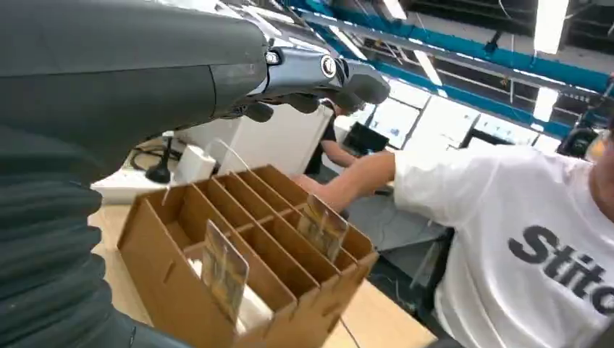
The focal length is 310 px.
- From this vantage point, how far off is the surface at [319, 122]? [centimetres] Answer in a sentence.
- It's roughly 63.6 cm from the lens.
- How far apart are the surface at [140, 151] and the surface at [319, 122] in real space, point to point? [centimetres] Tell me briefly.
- Straight line: 37.3 cm.
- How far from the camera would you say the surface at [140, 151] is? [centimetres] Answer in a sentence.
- It's 63.5 cm away.
